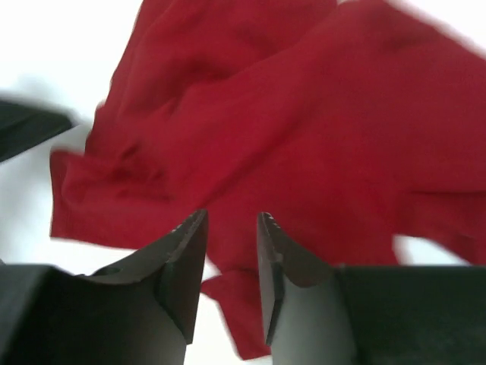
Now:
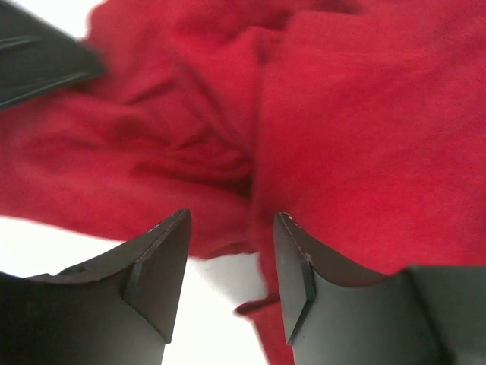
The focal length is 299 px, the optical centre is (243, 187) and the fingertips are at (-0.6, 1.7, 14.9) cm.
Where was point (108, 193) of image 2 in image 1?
[117, 215]
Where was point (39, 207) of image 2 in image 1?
[81, 230]
